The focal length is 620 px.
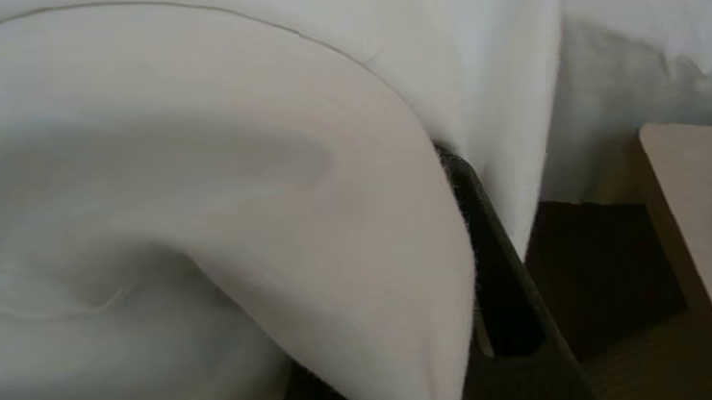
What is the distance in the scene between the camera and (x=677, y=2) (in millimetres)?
475

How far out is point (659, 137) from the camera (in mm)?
491

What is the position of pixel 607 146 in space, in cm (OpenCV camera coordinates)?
(23.1, -4.9, 56.5)

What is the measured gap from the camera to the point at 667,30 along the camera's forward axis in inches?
18.62

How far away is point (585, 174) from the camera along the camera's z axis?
59.9 cm

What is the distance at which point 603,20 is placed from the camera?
0.450 m

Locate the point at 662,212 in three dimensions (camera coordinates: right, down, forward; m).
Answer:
(0.232, 0.010, 0.466)

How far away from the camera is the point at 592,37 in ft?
1.492

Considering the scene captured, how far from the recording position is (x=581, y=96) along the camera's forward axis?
500 mm

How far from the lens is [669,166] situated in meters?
0.477

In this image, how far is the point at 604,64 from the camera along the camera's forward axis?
476mm
